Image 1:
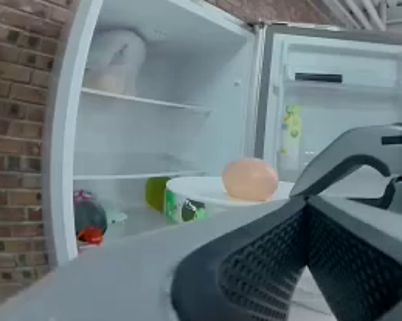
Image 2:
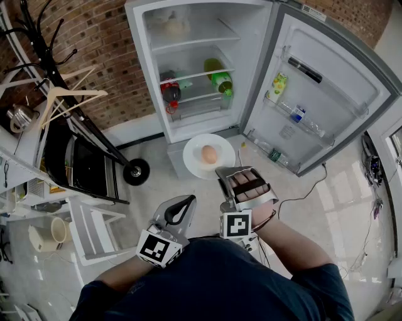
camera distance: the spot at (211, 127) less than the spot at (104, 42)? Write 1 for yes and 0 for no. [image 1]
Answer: 0
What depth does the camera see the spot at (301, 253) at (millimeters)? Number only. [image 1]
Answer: 109
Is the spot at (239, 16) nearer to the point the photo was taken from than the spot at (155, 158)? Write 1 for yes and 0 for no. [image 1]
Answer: 0
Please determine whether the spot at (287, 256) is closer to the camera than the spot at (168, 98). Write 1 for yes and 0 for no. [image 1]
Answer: 1
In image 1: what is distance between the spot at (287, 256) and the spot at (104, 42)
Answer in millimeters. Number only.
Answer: 755
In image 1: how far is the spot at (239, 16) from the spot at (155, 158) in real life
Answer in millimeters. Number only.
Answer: 1011
